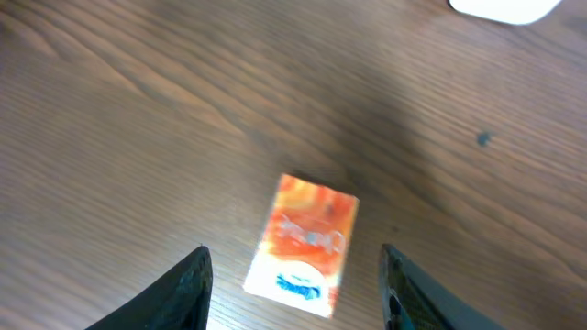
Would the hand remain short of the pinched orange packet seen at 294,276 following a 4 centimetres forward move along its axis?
yes

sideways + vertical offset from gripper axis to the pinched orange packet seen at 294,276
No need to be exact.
0 centimetres right; 6 centimetres down

